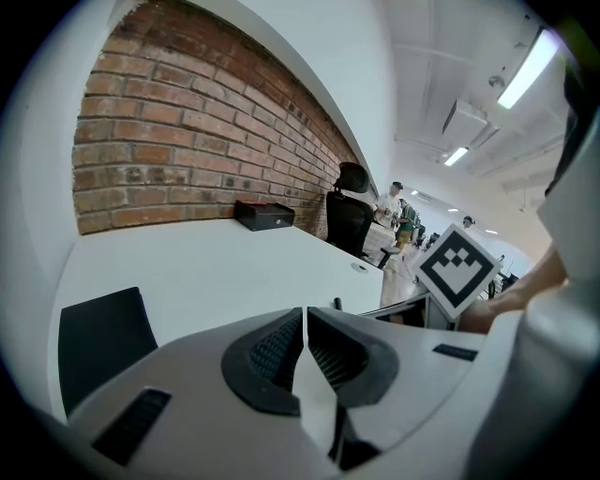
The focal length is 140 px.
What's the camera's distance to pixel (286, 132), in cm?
Somewhere near 58.7 cm.
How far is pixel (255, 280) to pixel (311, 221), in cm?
Just about 94.3 cm.
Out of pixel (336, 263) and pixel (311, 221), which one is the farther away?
The farther one is pixel (311, 221).
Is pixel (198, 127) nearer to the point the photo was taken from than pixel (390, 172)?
yep
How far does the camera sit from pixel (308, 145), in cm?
75.3 cm.
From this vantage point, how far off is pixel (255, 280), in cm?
Approximately 28.1 cm.
